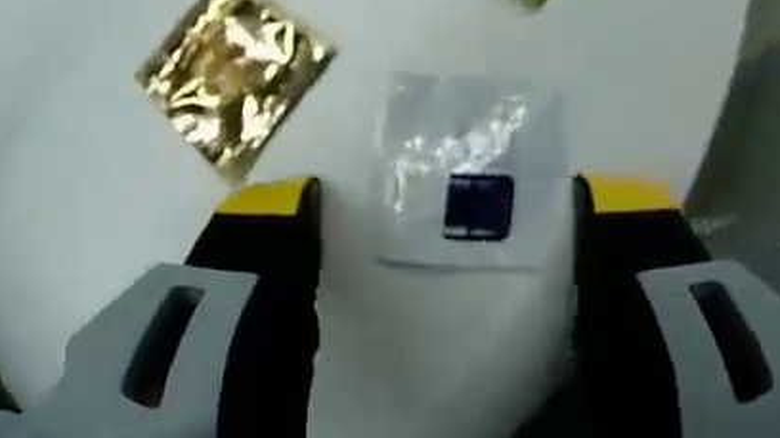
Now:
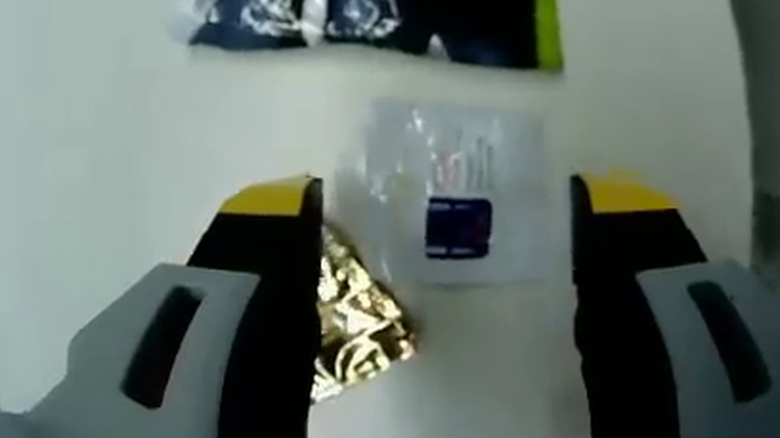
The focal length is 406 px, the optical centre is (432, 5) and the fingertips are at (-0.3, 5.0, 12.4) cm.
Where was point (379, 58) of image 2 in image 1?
out of view
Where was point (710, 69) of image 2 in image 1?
[689, 87]
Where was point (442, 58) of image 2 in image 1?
out of view
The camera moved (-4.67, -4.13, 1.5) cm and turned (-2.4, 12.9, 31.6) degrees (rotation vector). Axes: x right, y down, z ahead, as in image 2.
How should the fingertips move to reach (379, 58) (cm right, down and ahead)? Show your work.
Same point in image 1: out of view, so can't triangulate
Depth: about 14.5 cm
Right of the camera = (x - centre x) * depth / focal length = (379 - 432) * 14.5 / 406 = -1.9 cm
Down from the camera = (y - centre y) * depth / focal length = (58 - 5) * 14.5 / 406 = 1.9 cm
Offset = (right, down, depth) - fingertips = (-1.9, 1.9, 14.5) - (-0.3, 5.0, 12.4) = (-1.6, -3.1, 2.1) cm
Is that point where the fingertips would close? no
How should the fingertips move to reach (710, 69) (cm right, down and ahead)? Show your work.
Same point in image 1: (689, 87)
Lens distortion: too large to triangulate
Depth: about 13.8 cm
Right of the camera: about 11.5 cm
Down from the camera: about 2.7 cm
Offset = (right, down, depth) - fingertips = (11.5, 2.7, 13.8) - (-0.3, 5.0, 12.4) = (11.8, -2.3, 1.4) cm
Is that point where the fingertips would close? no
